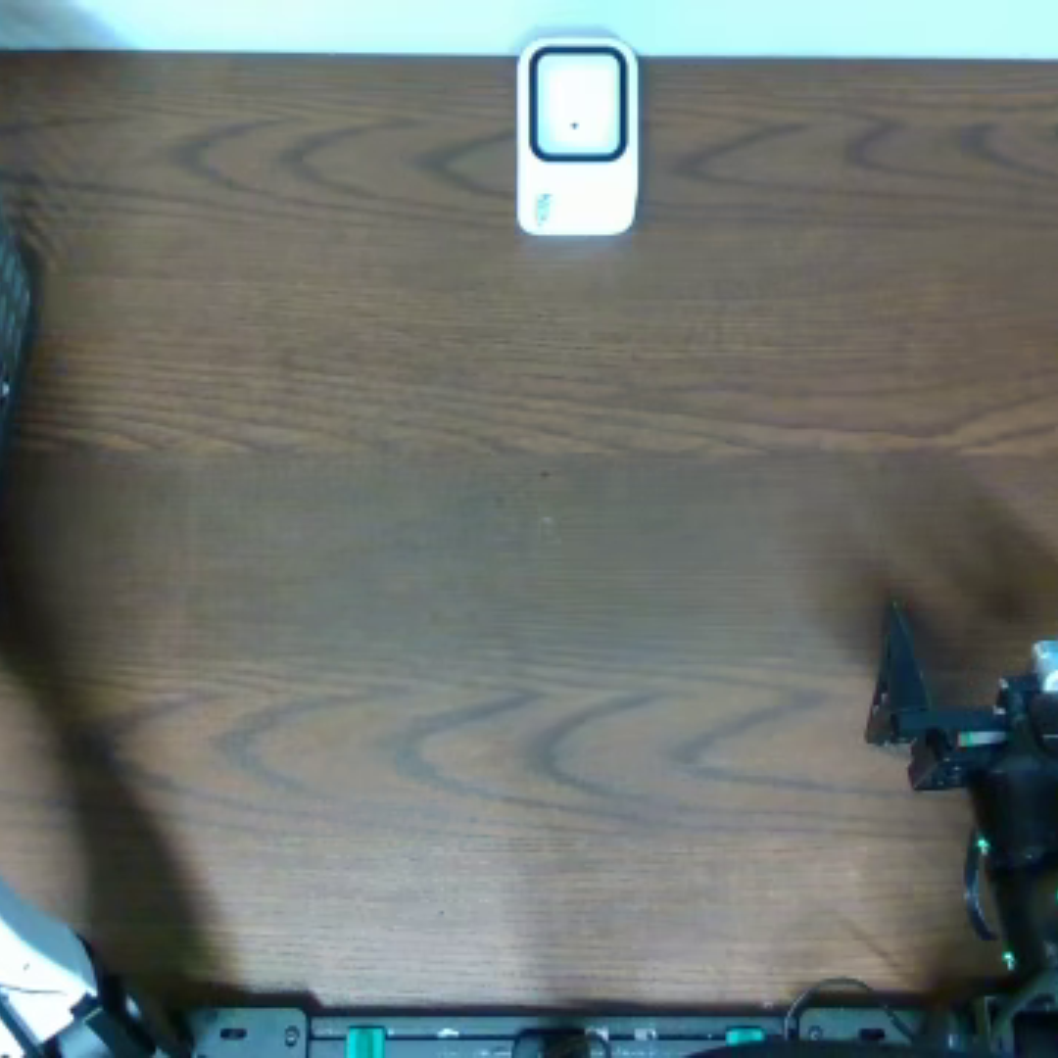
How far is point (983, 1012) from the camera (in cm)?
67.6
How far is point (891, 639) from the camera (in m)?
0.747
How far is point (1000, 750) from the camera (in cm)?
69.1
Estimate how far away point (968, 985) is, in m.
0.720
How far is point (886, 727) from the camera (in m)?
0.714
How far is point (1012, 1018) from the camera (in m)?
0.648
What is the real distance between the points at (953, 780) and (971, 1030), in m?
0.129
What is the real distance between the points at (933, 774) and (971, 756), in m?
0.032
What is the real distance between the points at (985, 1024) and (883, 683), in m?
0.184
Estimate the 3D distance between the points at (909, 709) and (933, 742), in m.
0.021
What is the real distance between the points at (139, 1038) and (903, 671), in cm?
44.9
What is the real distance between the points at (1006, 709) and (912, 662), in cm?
5.3
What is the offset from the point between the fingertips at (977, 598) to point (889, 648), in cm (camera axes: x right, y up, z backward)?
-5.1, -2.8, 0.4
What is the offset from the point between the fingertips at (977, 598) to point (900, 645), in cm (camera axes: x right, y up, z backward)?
-5.3, -2.4, 3.0
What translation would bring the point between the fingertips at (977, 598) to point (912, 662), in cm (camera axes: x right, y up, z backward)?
-4.9, -3.3, 4.0
